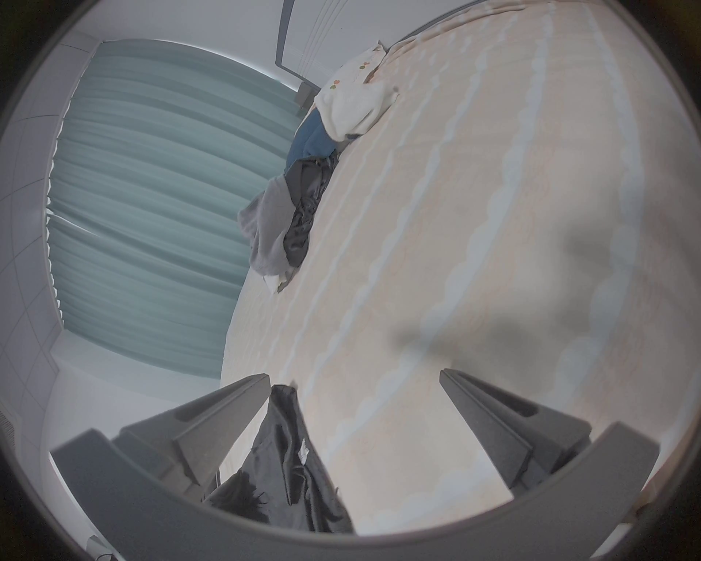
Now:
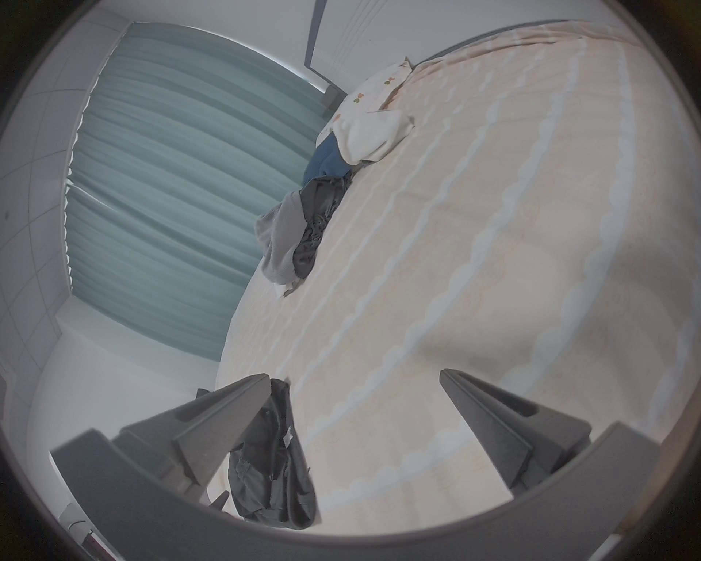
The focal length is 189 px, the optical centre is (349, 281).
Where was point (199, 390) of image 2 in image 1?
hidden
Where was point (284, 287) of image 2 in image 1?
[277, 279]
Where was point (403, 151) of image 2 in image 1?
[393, 115]
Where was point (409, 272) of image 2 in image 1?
[432, 215]
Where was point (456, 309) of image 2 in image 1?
[509, 235]
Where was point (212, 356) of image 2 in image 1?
[214, 374]
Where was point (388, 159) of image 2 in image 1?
[377, 127]
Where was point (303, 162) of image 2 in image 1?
[283, 163]
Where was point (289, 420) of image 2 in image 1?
[301, 431]
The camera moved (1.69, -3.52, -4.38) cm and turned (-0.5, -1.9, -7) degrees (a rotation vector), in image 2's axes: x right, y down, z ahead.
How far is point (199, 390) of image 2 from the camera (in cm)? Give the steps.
Match in image 1: hidden, so can't triangulate
Estimated depth ≈ 182.2 cm
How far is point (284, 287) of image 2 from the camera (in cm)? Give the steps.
Match in image 1: (277, 279)
Lens distortion: small
Without the rotation = (277, 279) rotated by (0.5, 1.9, 7) degrees = (285, 269)
Shift in y = 269 − 287 = -18 px
Pixels from centre = 269 − 281 = -12 px
Depth = (focal length × move down − pixels from centre × move ahead) ÷ shift = (189 × (-3.52) − (-12) × (-4.38)) ÷ (-18) = (-665.28 − 52.56) ÷ (-18) = -717.84 ÷ (-18) = 39.9 cm
